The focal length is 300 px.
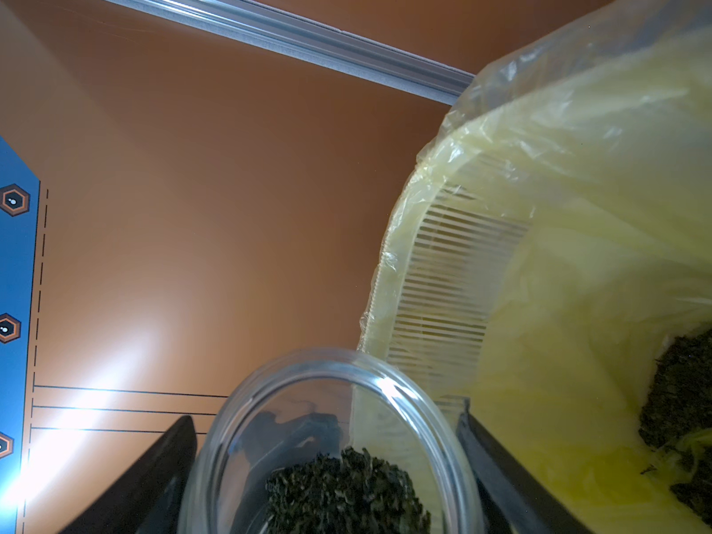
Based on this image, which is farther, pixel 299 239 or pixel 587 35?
pixel 299 239

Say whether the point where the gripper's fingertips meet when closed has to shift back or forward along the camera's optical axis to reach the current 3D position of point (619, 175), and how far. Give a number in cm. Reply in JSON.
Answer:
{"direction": "forward", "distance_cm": 2.9}

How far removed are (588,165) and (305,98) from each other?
51.6cm

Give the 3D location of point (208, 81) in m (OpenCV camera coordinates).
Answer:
(-0.255, -0.299, 0.486)

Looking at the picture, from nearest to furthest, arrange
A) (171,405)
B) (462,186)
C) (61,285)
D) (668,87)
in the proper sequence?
(668,87), (462,186), (61,285), (171,405)

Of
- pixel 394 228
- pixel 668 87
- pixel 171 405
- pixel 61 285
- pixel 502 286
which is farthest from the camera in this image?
pixel 171 405

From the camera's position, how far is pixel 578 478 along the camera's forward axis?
0.878 feet

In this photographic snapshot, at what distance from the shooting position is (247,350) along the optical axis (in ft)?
1.856

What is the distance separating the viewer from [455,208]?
217 millimetres

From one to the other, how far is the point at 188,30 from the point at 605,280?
0.645m

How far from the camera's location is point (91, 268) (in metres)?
0.468

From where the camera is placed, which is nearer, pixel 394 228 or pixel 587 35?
pixel 587 35

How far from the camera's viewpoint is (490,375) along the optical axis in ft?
0.887

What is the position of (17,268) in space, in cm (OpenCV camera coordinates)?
(-55.7, 0.2, 43.5)

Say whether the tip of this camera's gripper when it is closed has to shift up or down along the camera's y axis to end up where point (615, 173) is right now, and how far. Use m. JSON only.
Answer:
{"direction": "up", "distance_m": 0.082}

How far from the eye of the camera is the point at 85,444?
50.3cm

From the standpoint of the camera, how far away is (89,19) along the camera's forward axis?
42.3cm

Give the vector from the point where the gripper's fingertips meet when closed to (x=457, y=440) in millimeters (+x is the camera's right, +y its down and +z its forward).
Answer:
(40, 0, 0)

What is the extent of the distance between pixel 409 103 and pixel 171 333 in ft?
2.000

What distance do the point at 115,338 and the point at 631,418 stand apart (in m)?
0.710

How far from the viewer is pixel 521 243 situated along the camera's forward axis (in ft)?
0.793

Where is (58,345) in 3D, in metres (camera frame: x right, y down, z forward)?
(-0.515, 0.127, 0.469)

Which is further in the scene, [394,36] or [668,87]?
[394,36]

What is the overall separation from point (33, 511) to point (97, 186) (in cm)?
56.4

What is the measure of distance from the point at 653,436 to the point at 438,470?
343mm

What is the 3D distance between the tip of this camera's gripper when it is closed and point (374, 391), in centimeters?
1.9

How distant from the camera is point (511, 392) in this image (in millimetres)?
275
